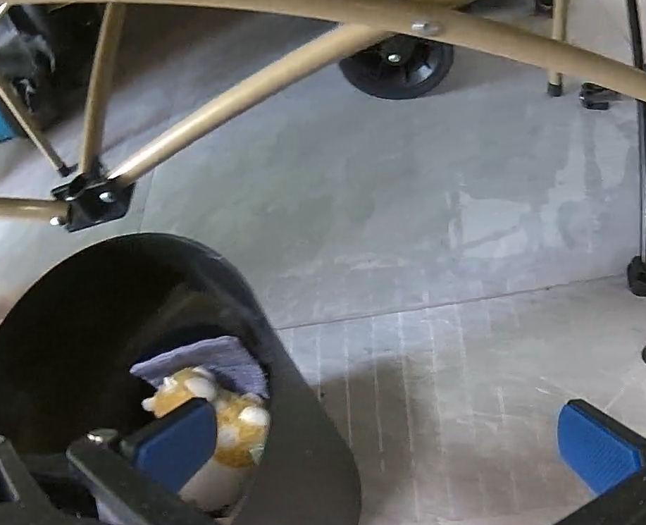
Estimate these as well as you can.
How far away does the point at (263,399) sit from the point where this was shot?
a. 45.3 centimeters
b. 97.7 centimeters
a.
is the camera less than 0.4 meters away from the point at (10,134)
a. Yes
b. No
b.
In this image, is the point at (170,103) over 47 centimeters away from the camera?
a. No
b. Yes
b.
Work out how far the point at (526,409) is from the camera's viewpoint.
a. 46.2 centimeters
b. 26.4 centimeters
a.
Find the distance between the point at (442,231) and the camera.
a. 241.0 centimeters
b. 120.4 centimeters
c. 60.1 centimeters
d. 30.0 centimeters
c.
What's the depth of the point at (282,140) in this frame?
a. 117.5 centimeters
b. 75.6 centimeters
b.
